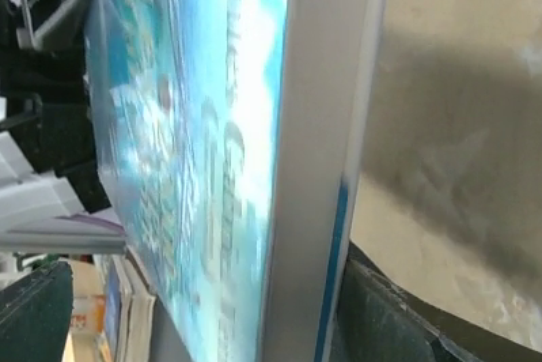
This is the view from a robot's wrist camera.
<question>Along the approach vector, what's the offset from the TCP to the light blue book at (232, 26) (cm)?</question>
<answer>Something like 2 cm.</answer>
